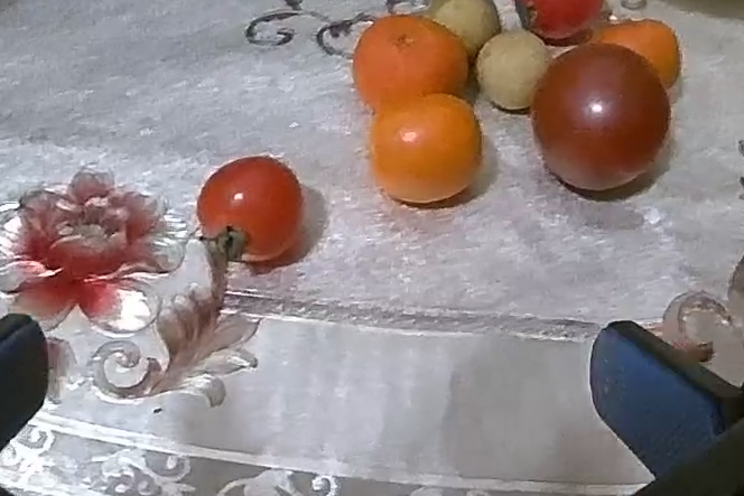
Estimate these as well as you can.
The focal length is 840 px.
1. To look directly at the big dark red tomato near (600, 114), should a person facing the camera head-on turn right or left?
Left
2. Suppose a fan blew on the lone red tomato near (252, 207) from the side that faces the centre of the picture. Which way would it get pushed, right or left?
Left
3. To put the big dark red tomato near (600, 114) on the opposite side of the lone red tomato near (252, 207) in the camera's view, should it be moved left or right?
Left
